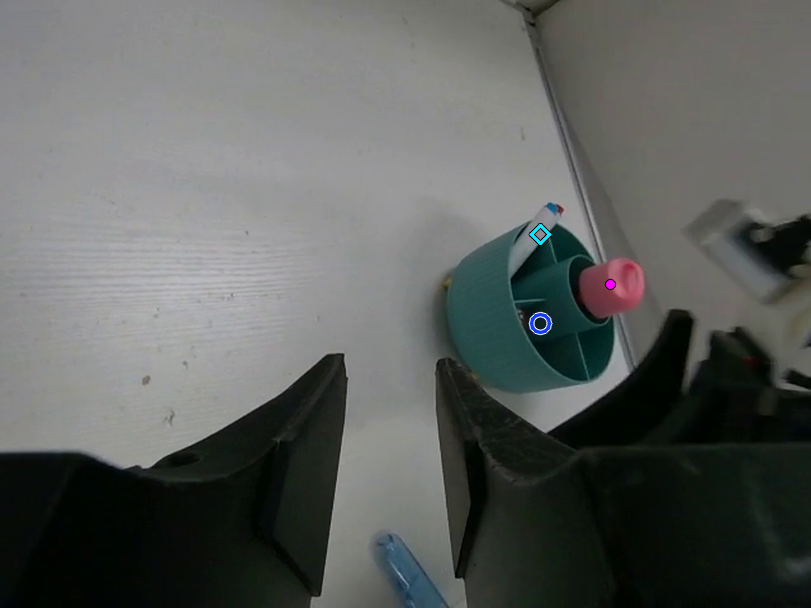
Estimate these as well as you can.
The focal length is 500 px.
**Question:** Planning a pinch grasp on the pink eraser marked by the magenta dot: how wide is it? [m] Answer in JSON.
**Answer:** {"estimate_m": 0.05}

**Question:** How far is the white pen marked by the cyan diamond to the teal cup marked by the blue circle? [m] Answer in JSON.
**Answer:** {"estimate_m": 0.08}

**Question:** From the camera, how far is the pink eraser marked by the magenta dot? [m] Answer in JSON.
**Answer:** {"estimate_m": 0.38}

